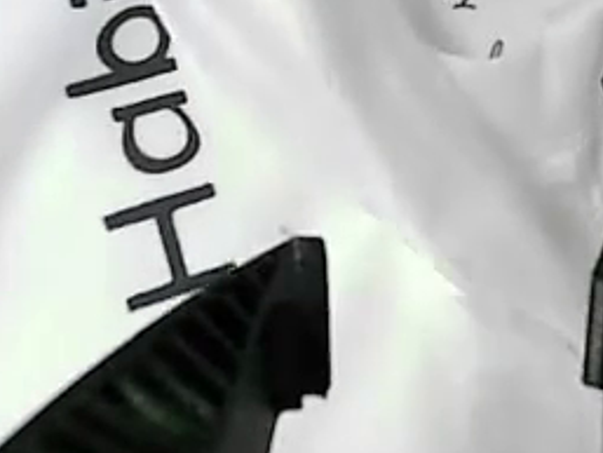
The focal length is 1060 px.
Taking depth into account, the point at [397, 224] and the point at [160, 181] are 0.043 m apart.
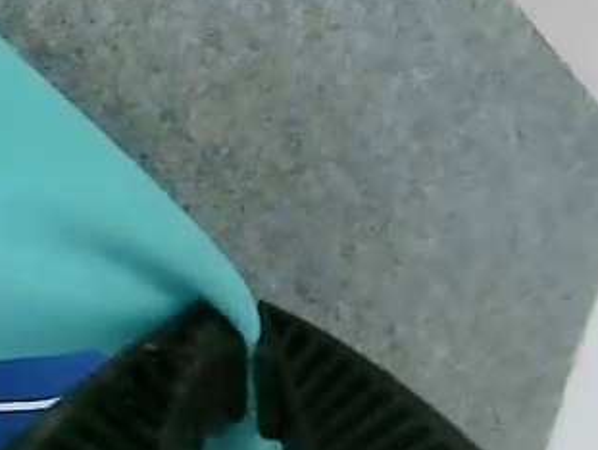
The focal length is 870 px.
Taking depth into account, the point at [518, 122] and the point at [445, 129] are 0.063 m apart.
